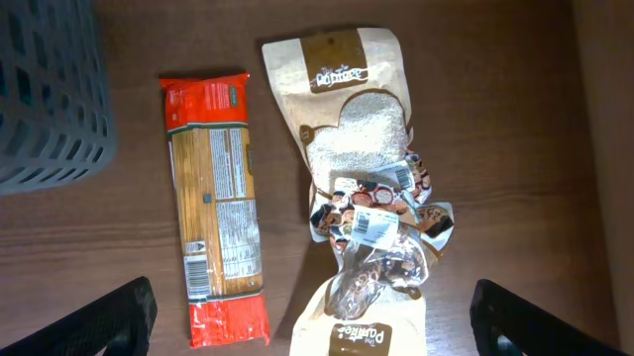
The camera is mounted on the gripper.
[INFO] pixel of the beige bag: (352, 331)
